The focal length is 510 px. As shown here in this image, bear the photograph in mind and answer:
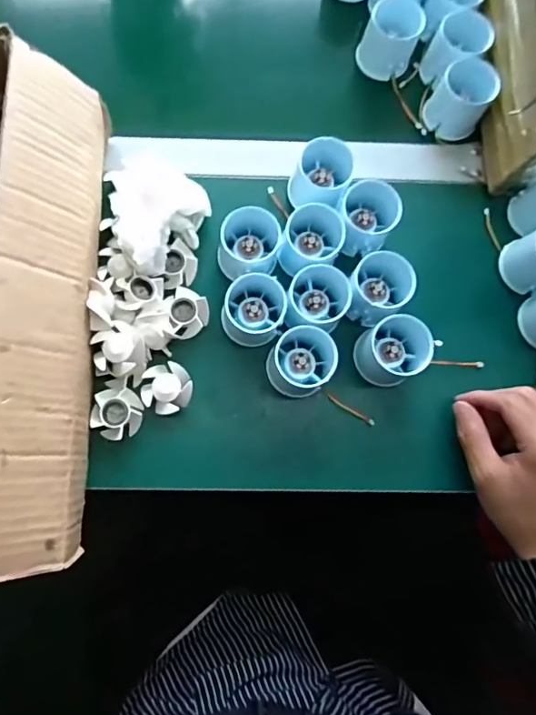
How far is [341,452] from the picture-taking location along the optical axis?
18.41 inches

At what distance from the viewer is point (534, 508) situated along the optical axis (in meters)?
0.41

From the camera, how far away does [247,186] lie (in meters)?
0.50

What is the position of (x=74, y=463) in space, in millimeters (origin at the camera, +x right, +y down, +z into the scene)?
(-148, 81, 382)

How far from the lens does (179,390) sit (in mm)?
440

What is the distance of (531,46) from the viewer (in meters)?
0.46

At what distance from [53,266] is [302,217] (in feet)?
0.75

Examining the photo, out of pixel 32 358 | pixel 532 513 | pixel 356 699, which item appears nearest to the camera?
pixel 32 358

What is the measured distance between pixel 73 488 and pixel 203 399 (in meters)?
0.14

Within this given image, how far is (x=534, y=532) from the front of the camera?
413 mm

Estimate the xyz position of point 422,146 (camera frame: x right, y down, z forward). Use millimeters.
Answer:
(164, -225, 554)

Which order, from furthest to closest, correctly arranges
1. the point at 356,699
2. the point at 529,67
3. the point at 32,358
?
the point at 356,699
the point at 529,67
the point at 32,358

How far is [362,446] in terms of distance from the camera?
1.533 ft

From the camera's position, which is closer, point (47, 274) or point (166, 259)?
point (47, 274)

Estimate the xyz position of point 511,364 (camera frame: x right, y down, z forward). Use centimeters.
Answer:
(23.6, 0.6, 51.7)

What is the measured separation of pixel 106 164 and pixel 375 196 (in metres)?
0.26

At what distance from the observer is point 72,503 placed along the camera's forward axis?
1.244 feet

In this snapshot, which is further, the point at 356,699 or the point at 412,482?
the point at 356,699

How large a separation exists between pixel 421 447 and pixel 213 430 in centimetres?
18.8

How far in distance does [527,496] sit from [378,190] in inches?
11.10

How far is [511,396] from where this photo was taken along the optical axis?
0.43 meters

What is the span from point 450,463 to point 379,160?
31.9 centimetres

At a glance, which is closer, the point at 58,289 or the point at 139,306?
the point at 58,289
